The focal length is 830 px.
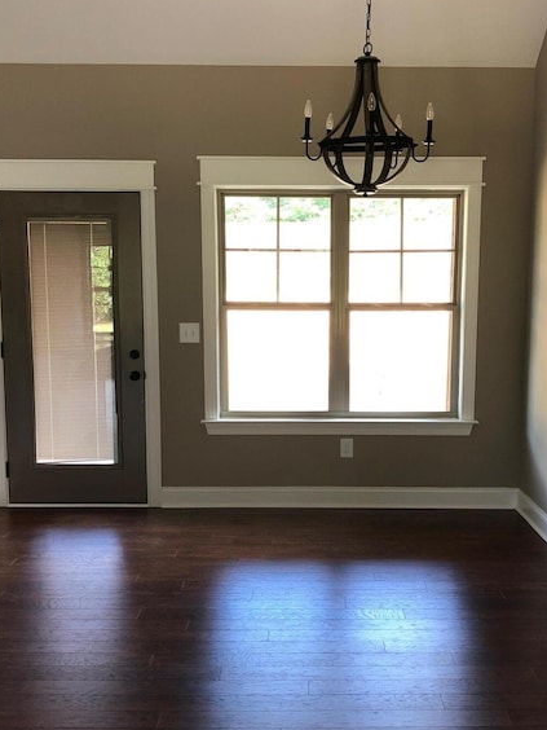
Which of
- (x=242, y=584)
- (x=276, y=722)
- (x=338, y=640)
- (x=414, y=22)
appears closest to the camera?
(x=276, y=722)

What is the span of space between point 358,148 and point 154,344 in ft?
7.67

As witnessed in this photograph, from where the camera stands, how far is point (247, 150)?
514 centimetres

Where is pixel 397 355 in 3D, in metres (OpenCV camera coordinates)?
(0.80, -0.06, 5.32)

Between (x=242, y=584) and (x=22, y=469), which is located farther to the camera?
(x=22, y=469)

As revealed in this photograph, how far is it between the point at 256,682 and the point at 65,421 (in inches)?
108

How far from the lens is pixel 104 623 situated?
140 inches

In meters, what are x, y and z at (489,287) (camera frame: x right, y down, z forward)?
(1.35, -0.48, 5.19)

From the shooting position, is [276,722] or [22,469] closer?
[276,722]

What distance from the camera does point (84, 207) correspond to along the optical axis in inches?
204

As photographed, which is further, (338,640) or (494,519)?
(494,519)

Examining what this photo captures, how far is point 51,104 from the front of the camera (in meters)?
5.12

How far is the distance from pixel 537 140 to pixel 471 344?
4.19 feet

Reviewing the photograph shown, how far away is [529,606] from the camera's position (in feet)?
12.1

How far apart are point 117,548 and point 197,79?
110 inches

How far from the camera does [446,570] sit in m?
4.16

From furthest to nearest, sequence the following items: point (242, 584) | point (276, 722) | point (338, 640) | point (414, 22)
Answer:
1. point (414, 22)
2. point (242, 584)
3. point (338, 640)
4. point (276, 722)

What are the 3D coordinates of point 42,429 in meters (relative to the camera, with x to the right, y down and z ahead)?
(-1.47, 0.41, 5.33)

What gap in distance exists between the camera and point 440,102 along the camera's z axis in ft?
16.7

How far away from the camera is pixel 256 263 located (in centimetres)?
527

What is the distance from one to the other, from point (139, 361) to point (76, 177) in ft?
3.82

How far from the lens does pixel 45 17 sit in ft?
15.8

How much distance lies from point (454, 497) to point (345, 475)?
2.37 ft
